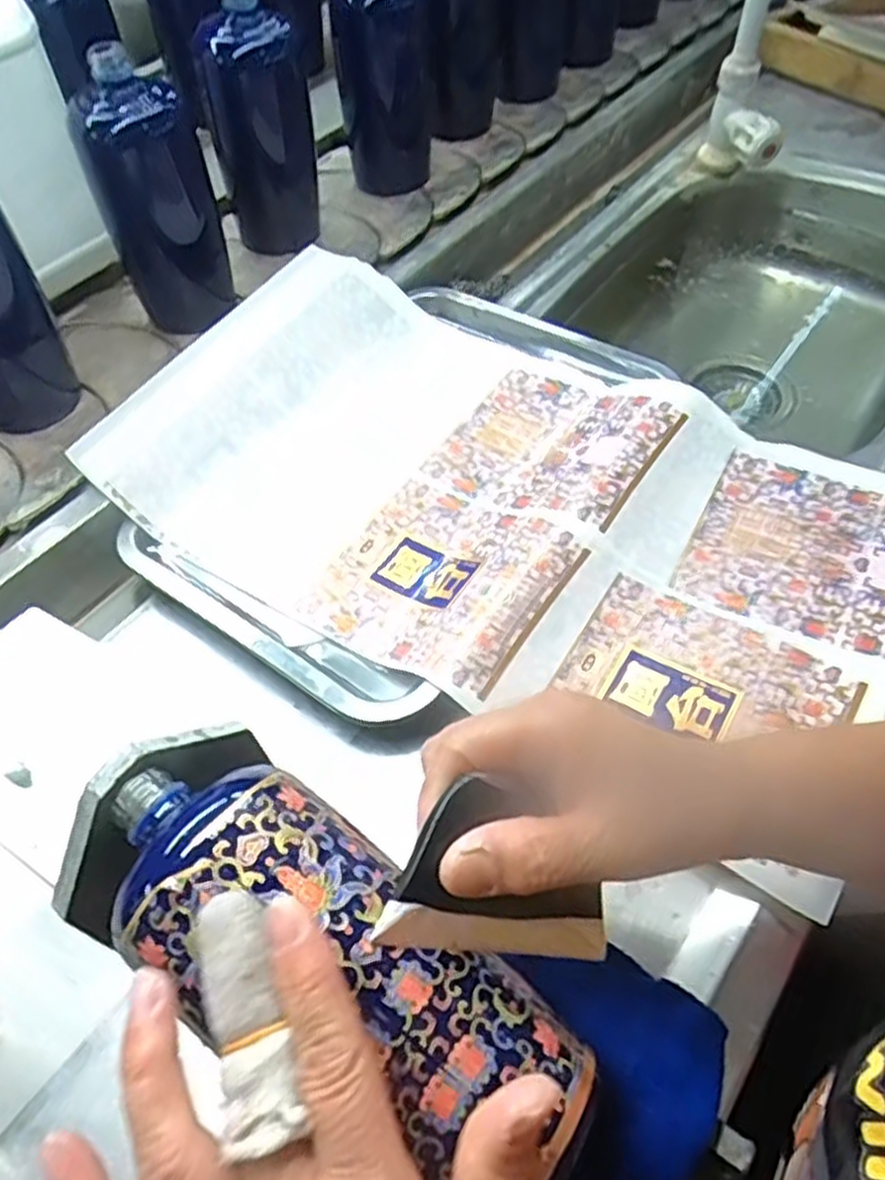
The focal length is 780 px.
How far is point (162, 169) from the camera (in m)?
0.558
